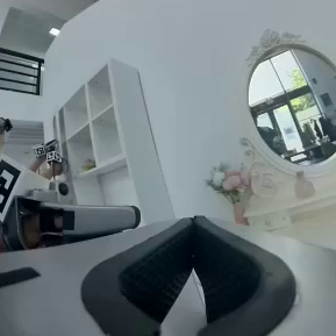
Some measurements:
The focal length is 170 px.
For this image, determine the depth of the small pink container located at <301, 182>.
65cm
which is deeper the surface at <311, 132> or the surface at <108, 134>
the surface at <108, 134>
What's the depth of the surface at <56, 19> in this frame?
282cm
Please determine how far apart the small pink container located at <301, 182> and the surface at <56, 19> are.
510cm
